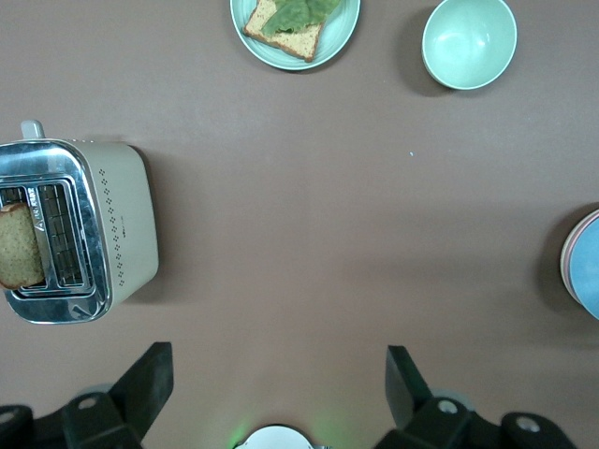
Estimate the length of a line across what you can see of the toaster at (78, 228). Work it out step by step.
Real size: about 24.8 cm
Endpoints: (74, 141), (83, 322)
Apparent size = sqrt((83 - 74)^2 + (322 - 141)^2) = 181 px
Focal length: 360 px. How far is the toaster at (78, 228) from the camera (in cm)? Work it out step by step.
Distance = focal length * real size / apparent size = 360 * 24.8 / 181 = 49.3 cm
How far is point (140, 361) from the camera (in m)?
0.132
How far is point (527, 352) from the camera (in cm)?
66.5
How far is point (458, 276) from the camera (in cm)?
64.4
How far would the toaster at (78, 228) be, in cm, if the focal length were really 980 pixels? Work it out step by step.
Distance = focal length * real size / apparent size = 980 * 24.8 / 181 = 134.3 cm
